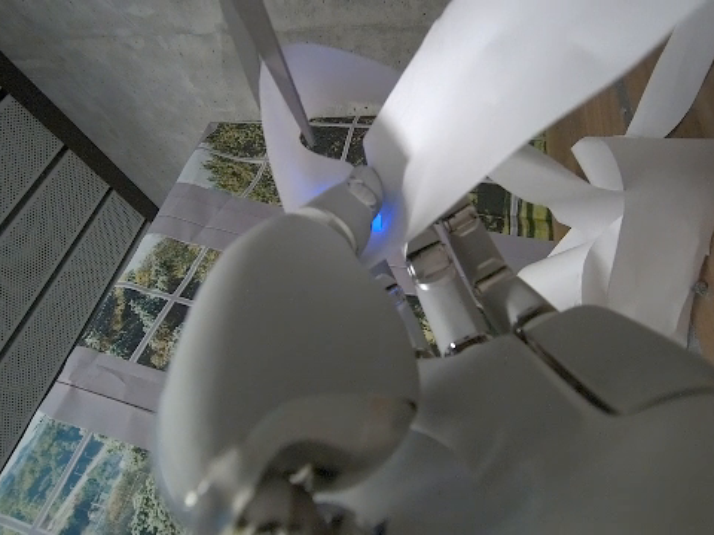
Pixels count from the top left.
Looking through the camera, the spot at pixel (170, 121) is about 113.3 cm away.
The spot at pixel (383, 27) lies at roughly 74.9 cm from the camera.
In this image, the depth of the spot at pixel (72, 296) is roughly 129.1 cm.
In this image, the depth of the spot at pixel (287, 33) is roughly 80.9 cm.
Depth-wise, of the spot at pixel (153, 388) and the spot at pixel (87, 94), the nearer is the spot at pixel (153, 388).
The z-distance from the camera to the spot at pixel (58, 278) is 124.7 cm.
